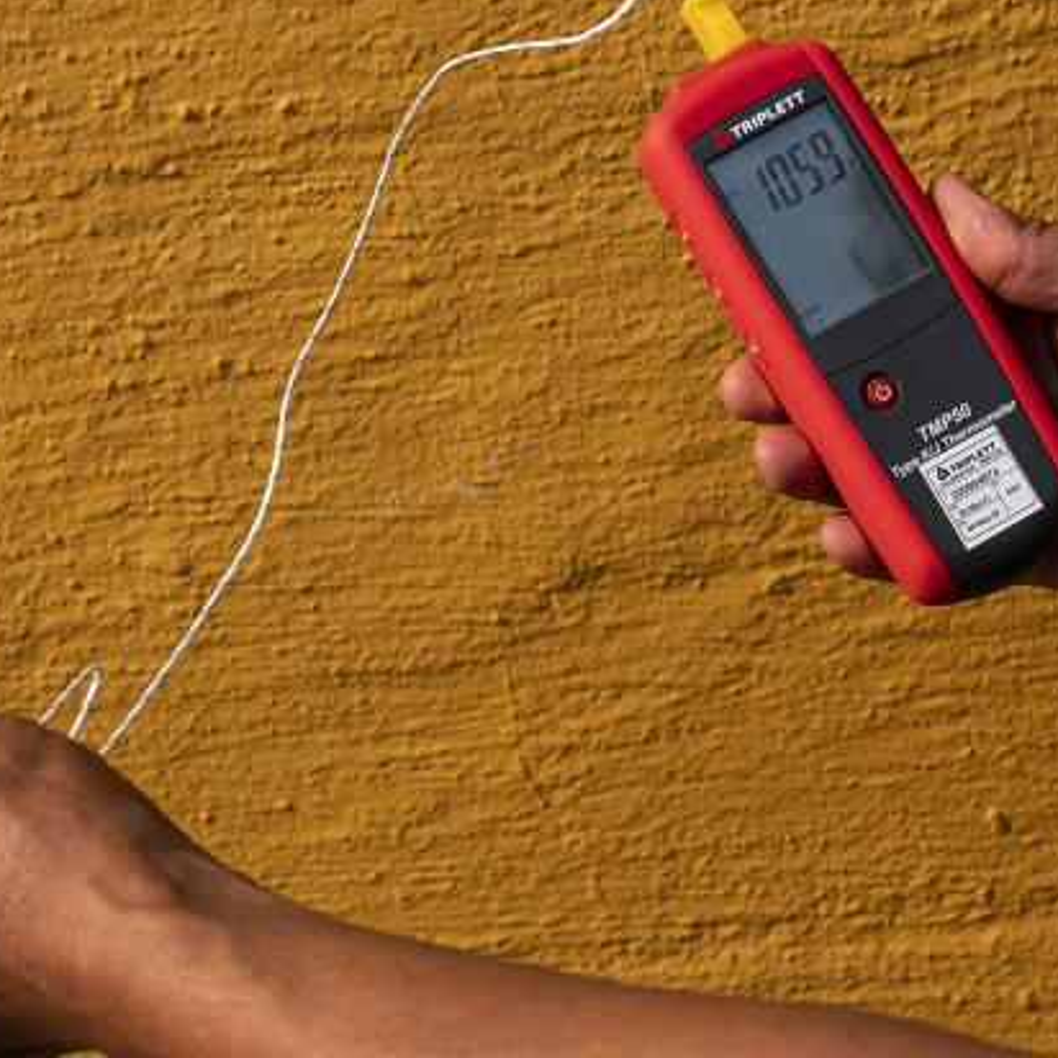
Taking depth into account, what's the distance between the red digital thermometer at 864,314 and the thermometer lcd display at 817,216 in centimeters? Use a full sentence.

Going straight from the red digital thermometer at 864,314 to the thermometer lcd display at 817,216 covers 2.8 cm.

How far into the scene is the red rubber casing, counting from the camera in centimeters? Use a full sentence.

Seen from the camera, the red rubber casing lies at a depth of 76.5 cm.

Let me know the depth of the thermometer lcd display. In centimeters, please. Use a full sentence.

The z-distance from the camera to the thermometer lcd display is 76.7 cm.

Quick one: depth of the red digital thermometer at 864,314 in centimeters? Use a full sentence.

The camera is separated from the red digital thermometer at 864,314 by 76.4 cm.

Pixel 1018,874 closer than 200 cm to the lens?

yep

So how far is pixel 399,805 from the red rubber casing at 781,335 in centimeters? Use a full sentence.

Measured point to point, pixel 399,805 and the red rubber casing at 781,335 are 22.8 cm apart.

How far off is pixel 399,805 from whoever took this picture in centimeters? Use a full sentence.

Pixel 399,805 is at a depth of 92.0 cm.

